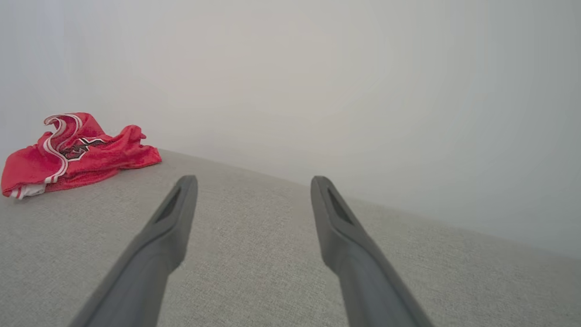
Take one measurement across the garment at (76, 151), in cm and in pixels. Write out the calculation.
Actual size ≈ 12.3 cm
Opposite edges: (69, 114), (83, 185)
Size in the image = √((83 − 69)² + (185 − 114)²) = 72 px
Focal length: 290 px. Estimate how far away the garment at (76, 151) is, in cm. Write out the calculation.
Depth = focal length × actual size / size in the image = 290 × 12.3 / 72 = 49.5 cm
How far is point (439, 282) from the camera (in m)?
0.282
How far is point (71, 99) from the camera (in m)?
1.034
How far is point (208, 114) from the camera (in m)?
0.744
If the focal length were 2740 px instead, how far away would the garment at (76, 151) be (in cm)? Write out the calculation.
Depth = focal length × actual size / size in the image = 2740 × 12.3 / 72 = 468.1 cm
